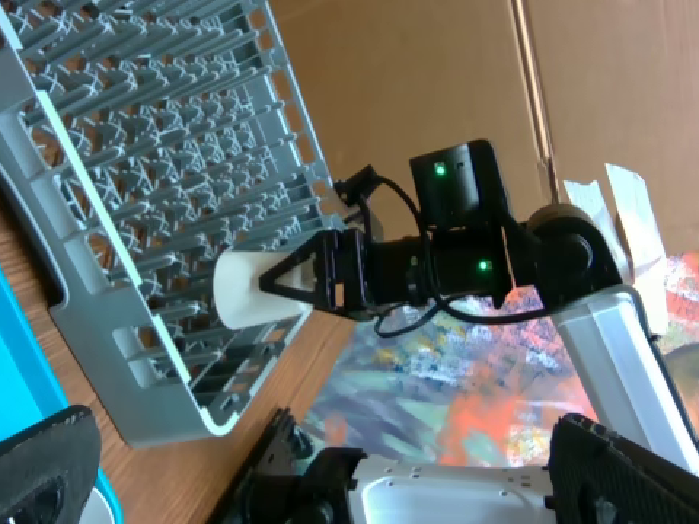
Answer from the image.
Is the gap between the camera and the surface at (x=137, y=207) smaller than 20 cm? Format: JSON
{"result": false}
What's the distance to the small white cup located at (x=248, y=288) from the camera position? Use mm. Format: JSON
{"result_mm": 437}
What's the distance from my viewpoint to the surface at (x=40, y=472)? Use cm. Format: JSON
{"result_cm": 7.3}
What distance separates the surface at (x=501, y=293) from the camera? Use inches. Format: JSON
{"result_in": 15.4}
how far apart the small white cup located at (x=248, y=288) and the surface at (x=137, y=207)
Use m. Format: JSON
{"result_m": 0.145}
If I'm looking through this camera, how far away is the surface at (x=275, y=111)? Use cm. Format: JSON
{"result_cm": 76.9}
